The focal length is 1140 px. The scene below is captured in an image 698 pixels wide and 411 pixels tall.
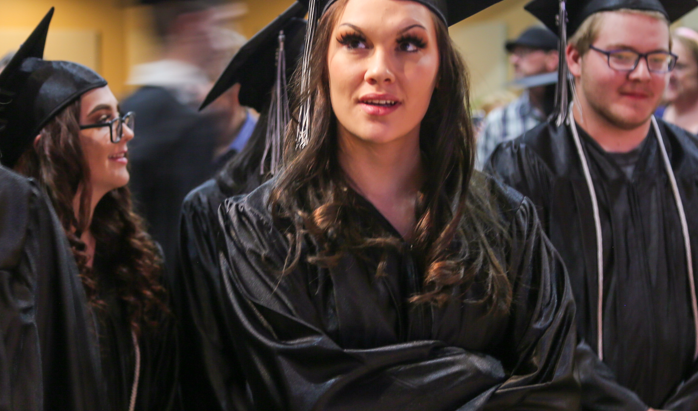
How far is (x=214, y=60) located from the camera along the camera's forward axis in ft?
12.5

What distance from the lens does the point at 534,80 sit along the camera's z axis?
5.16m

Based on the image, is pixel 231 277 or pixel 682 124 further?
pixel 682 124

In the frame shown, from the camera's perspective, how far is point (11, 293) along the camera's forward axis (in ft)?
5.30

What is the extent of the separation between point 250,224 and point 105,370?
87 centimetres

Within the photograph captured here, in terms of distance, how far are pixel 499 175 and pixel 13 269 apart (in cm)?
166

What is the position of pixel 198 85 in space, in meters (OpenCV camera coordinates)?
(-0.48, -0.38, 3.62)

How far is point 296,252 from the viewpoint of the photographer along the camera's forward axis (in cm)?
185

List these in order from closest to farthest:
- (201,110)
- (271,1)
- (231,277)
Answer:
1. (231,277)
2. (201,110)
3. (271,1)

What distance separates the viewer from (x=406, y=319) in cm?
189

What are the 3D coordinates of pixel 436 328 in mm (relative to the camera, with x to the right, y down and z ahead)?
(142, 199, 1855)

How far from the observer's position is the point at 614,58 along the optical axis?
306 cm

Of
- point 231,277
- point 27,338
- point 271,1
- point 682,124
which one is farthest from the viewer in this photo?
point 271,1

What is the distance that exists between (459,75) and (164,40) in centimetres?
191

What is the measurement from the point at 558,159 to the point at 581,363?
2.04ft

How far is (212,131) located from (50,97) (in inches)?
29.9

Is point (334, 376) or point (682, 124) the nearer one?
point (334, 376)

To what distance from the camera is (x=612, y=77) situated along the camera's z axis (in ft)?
9.97

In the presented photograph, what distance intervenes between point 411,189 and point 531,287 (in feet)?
0.90

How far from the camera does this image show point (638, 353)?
291cm

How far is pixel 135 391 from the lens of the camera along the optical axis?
2.71m

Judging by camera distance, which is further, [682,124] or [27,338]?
[682,124]

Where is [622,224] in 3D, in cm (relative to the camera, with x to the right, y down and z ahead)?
(71, 5, 301)
